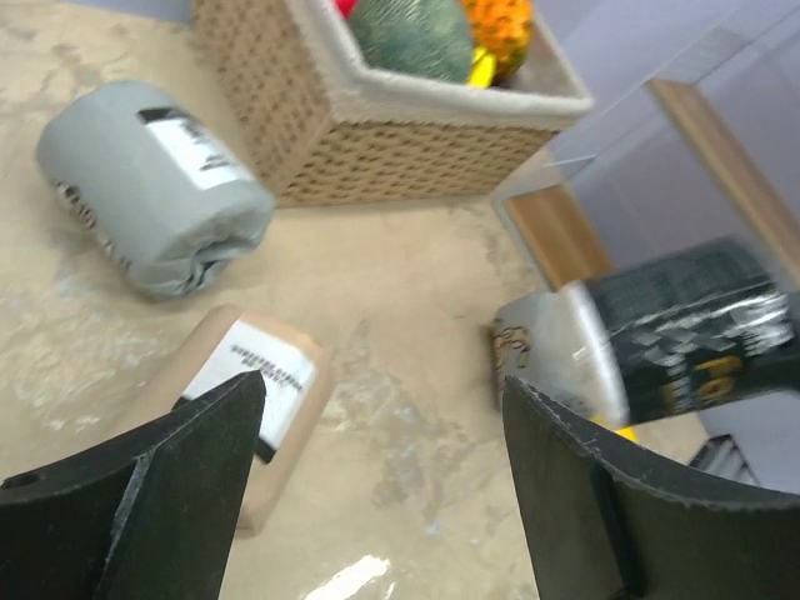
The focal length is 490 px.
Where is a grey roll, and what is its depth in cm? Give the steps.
Pixel: (170, 205)
Opposite edges: (95, 237), (210, 133)
Span in pixels = sqrt((210 - 95)^2 + (237 - 133)^2) = 155 px
Actual span ≈ 10.6 cm
Distance from the camera = focal length * actual span / span in pixels = 490 * 10.6 / 155 = 33.5 cm
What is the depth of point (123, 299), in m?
0.359
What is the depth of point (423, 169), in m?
0.530
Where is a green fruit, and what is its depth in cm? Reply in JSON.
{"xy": [420, 38], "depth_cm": 39.2}
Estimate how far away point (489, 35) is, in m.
0.545
